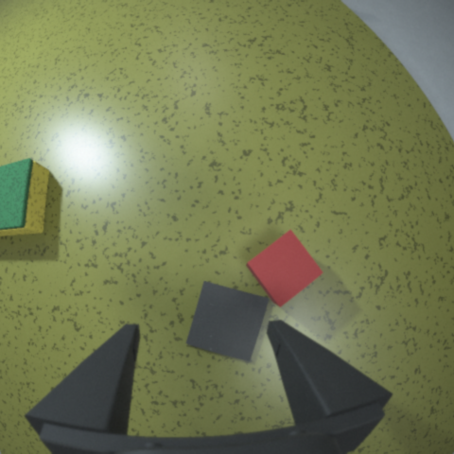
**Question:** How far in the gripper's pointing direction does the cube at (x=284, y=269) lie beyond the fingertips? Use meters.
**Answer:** 0.044 m.

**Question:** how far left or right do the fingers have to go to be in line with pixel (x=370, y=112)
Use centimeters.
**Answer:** Right: 16.0 cm.

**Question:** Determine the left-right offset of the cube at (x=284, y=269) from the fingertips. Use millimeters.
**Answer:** Right: 50 mm.

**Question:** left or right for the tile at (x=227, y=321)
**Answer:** Right.

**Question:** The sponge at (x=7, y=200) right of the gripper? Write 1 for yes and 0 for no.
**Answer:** 0

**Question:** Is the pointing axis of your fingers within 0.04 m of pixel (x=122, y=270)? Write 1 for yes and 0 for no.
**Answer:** 0

